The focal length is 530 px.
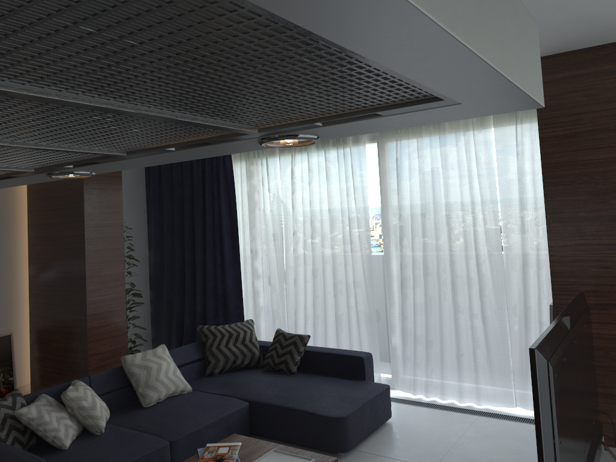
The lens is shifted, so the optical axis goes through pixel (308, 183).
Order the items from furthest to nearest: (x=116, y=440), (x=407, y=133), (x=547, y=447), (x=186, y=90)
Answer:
(x=407, y=133), (x=116, y=440), (x=547, y=447), (x=186, y=90)

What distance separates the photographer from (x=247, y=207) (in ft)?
20.8

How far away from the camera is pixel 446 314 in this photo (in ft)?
16.1

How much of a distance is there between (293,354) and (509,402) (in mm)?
1916

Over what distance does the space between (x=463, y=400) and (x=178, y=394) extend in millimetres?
2500

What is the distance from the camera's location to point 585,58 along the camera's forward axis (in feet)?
9.17

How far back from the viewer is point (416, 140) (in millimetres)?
5128

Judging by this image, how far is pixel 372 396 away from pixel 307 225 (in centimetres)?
209

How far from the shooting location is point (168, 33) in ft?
0.67

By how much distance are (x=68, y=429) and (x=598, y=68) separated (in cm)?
390

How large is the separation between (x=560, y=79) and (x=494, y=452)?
2656 millimetres

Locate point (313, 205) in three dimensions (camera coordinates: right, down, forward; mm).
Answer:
(55, 237, 5753)

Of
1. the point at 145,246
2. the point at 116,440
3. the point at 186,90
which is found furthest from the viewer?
the point at 145,246

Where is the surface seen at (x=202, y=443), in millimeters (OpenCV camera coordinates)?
(-752, 1849, 3787)

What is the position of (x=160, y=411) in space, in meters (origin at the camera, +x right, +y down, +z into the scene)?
(-1.13, 1.75, 4.09)

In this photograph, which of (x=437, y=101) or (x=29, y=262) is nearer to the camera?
(x=437, y=101)

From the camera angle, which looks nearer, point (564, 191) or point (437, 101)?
point (437, 101)

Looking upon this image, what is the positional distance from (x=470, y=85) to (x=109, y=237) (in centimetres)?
563

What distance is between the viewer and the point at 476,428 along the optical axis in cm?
424

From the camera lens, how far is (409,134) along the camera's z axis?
513 cm

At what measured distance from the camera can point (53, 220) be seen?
5543 millimetres

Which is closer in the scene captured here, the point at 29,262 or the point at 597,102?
the point at 597,102

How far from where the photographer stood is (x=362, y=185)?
5.44 m
